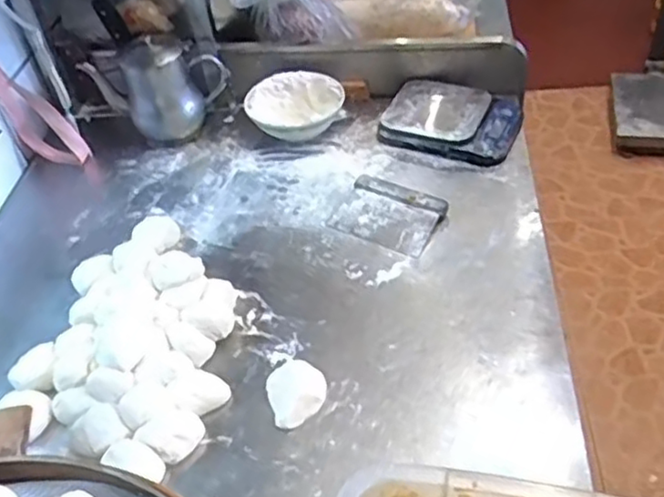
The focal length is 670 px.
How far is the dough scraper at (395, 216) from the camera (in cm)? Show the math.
Endpoints: (341, 199), (434, 233)
True span ~ 13.9 cm
Span in the image = sqrt((434 - 341)**2 + (233 - 199)**2) = 99 px
Depth = focal length * true span / span in the image = 670 * 13.9 / 99 = 94.1 cm
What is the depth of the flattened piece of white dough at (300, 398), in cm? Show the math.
Endpoints: (292, 359), (292, 429)
True span ~ 7.9 cm
Span in the image = 429 - 359 = 70 px
Depth = focal length * true span / span in the image = 670 * 7.9 / 70 = 75.6 cm
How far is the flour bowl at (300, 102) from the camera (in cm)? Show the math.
Endpoints: (243, 103), (344, 103)
True span ~ 16.4 cm
Span in the image = 344 - 243 = 101 px
Depth = focal length * true span / span in the image = 670 * 16.4 / 101 = 108.8 cm
